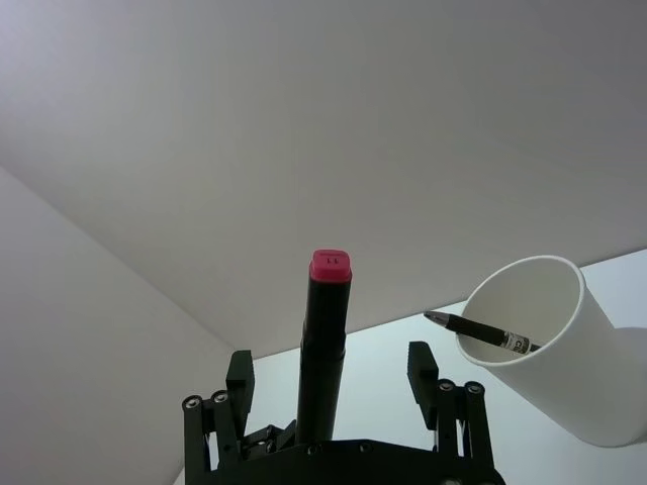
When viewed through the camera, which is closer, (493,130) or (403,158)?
(493,130)

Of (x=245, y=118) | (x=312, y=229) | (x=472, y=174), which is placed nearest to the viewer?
(x=472, y=174)

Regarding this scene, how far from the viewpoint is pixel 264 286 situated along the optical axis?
66.3cm

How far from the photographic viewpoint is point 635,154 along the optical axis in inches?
11.76

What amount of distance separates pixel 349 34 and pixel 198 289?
586mm

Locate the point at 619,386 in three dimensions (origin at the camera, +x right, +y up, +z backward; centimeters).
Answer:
(17.9, -8.6, -23.7)

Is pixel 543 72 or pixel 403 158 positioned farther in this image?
pixel 403 158

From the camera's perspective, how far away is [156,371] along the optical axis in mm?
771

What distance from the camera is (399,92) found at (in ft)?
1.115

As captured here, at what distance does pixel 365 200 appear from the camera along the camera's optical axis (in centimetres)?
44.5

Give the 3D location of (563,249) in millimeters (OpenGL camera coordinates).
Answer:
(235, -6, -383)

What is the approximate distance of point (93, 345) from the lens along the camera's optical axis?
28.17 inches

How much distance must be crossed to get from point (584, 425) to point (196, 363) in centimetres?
72.8

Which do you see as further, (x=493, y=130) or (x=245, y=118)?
(x=245, y=118)

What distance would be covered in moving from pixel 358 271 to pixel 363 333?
0.119m

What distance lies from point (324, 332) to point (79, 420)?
72.4 cm

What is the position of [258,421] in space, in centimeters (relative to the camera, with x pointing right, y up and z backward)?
(-11.3, -32.5, -71.8)

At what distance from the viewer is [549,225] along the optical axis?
0.372m

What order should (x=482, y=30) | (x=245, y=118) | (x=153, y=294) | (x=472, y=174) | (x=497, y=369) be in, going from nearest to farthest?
(x=497, y=369) → (x=482, y=30) → (x=472, y=174) → (x=245, y=118) → (x=153, y=294)

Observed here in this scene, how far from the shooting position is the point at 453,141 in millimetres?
352

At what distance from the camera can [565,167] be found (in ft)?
1.073

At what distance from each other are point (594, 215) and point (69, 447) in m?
0.809

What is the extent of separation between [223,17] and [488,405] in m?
0.430
